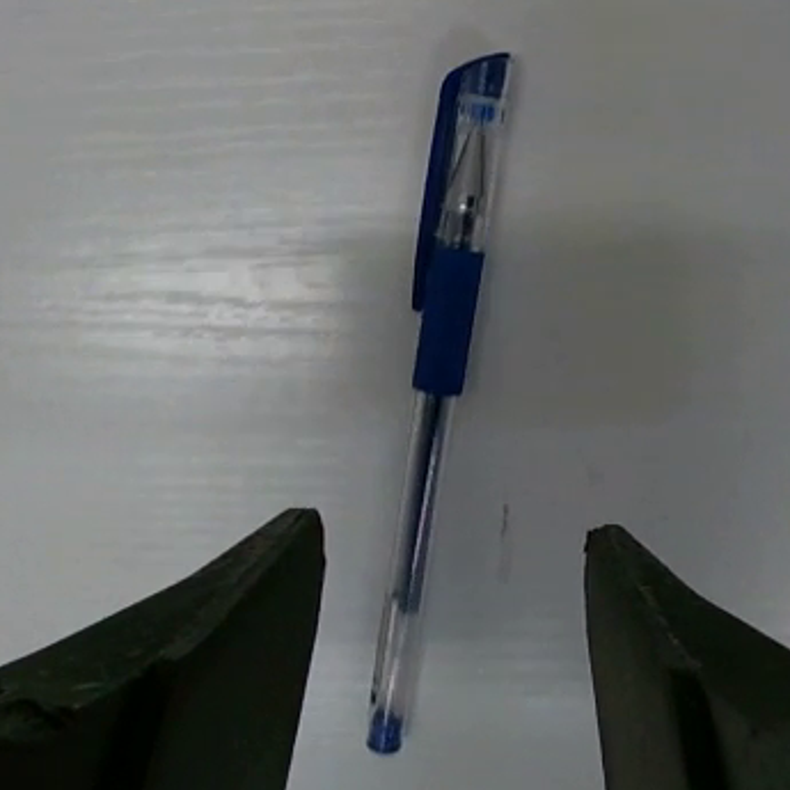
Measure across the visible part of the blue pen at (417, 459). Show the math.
Actual size ≈ 14.9 cm
Endpoints: (373, 747), (479, 59)
Size in pixels = √((479 - 373)² + (747 - 59)²) = 696 px
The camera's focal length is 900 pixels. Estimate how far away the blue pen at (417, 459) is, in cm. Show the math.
Depth = focal length · actual size / size in pixels = 900 · 14.9 / 696 = 19.3 cm
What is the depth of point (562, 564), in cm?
19.9
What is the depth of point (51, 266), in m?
0.183
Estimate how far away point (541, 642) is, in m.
0.203
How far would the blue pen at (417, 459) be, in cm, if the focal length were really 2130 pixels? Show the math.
Depth = focal length · actual size / size in pixels = 2130 · 14.9 / 696 = 45.6 cm
